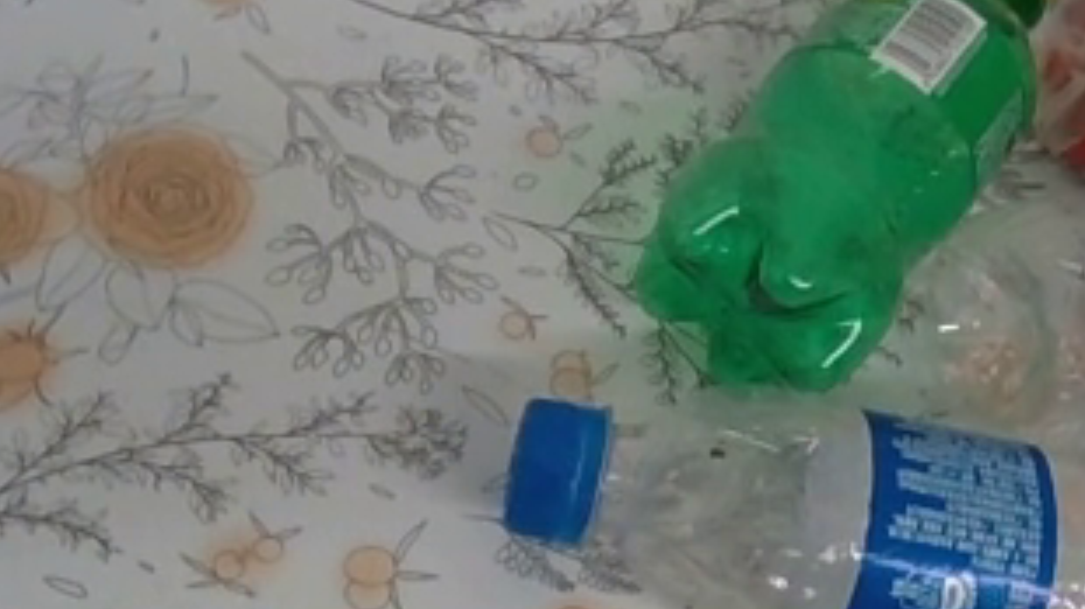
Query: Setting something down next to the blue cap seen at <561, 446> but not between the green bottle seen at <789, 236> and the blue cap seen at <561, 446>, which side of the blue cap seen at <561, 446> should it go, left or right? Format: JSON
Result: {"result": "left"}
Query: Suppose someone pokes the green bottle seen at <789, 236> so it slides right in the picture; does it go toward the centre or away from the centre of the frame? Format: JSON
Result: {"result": "away from the centre"}
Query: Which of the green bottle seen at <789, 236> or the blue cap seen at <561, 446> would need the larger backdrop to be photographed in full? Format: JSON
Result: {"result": "the green bottle"}
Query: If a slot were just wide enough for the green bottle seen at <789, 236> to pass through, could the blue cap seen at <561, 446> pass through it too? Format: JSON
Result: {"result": "yes"}
